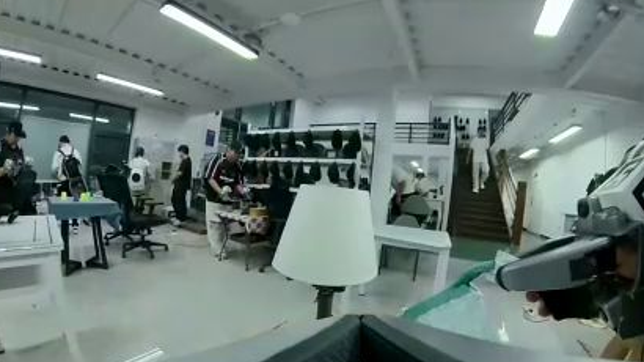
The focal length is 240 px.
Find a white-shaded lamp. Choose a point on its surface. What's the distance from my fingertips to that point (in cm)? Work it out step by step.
Where the fingertips would meet: at (374, 309), depth ≈ 11.0 cm
White-shaded lamp: at (329, 241), depth ≈ 40.4 cm
Ahead = object depth − fingertip depth = 40.4 − 11.0 = 29.4 cm
Right of the fingertips ≈ -5.8 cm
Down from the fingertips ≈ 1.9 cm
Distance = √(ahead² + right² + down²) = √(29.4² + (-5.8)² + 1.9²) = 30.0 cm
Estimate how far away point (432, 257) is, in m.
3.998
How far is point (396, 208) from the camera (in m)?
3.779
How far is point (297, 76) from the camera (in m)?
3.727
